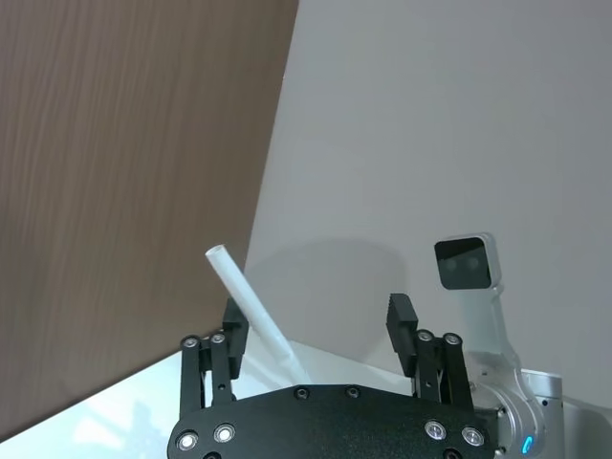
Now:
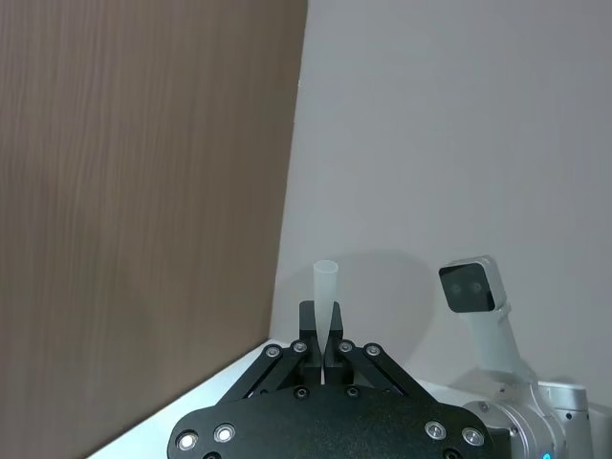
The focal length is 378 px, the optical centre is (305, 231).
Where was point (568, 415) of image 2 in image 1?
[544, 402]
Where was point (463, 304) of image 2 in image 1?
[457, 281]
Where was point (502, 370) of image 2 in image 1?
[490, 351]
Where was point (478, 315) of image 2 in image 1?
[471, 292]
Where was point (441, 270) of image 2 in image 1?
[437, 244]
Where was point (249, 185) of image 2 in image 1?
[224, 156]
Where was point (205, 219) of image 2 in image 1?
[175, 184]
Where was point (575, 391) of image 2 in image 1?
[552, 379]
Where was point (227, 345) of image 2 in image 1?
[185, 326]
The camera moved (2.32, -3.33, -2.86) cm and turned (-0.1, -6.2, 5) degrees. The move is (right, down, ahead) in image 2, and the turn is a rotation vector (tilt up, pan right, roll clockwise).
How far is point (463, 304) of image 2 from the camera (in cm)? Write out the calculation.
Same point in image 1: (457, 281)
Lens distortion: small
Corrected for the turn = (457, 281) rotated by (0.1, 6.2, -5) degrees = (511, 267)
Shift in x = 511 - 463 = 48 px
Pixels from centre = 511 - 305 = 206 px
Depth = (focal length * move right - pixels from centre * move ahead) / shift = (378 * 2.32 - 206 * (-2.86)) / 48 = (876.96 - (-589.16)) / 48 = 1466.12 / 48 = 30.5 cm
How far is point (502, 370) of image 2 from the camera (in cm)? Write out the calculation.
Same point in image 1: (490, 351)
Lens distortion: small
Corrected for the turn = (490, 351) rotated by (0.1, 6.2, -5) degrees = (554, 338)
Shift in x = 554 - 502 = 52 px
Pixels from centre = 554 - 305 = 249 px
Depth = (focal length * move right - pixels from centre * move ahead) / shift = (378 * 2.32 - 249 * (-2.86)) / 52 = (876.96 - (-712.14)) / 52 = 1589.1 / 52 = 30.6 cm
